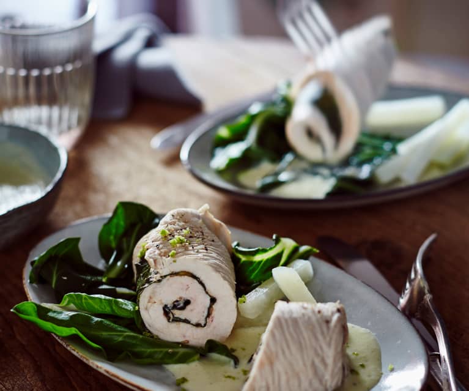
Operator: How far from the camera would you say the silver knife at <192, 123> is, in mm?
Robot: about 886 mm
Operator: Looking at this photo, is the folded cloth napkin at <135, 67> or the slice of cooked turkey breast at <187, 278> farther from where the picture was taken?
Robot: the folded cloth napkin
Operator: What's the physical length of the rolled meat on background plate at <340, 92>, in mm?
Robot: about 134 mm
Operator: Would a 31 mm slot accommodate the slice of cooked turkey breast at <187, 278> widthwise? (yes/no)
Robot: no
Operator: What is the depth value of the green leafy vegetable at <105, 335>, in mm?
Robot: about 607 mm
